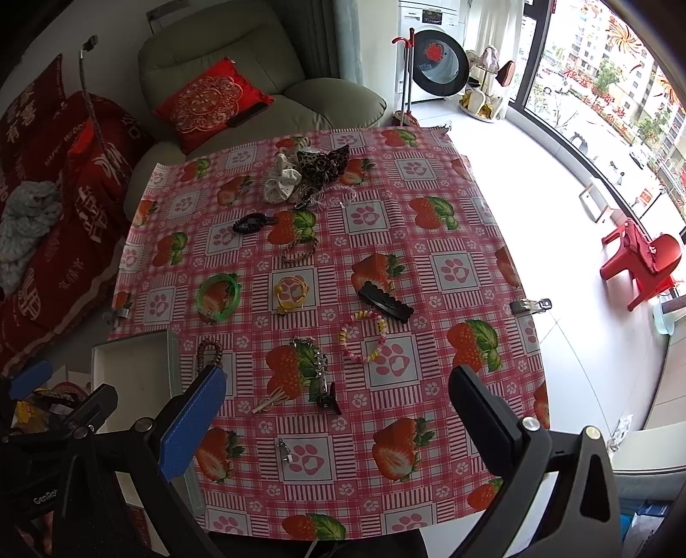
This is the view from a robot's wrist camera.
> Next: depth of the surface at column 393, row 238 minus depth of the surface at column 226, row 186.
-9.0 centimeters
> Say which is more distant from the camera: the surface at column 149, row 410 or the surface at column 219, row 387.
The surface at column 149, row 410
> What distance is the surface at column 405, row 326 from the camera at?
35.8 centimeters
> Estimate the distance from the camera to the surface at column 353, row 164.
50.1 centimeters
